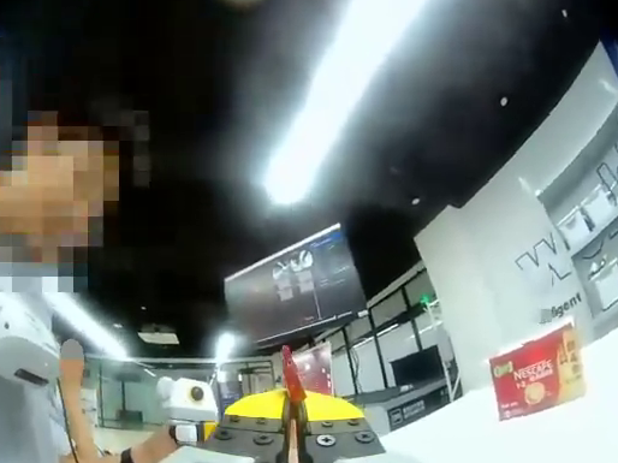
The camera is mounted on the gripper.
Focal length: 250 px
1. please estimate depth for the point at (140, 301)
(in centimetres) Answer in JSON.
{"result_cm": 318.3}
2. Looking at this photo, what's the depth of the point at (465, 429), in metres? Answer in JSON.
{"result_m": 0.413}
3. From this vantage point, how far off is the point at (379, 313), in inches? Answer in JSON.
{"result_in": 178.6}
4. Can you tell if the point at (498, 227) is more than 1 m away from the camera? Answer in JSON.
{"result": true}
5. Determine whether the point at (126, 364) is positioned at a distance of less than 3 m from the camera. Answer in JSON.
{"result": false}
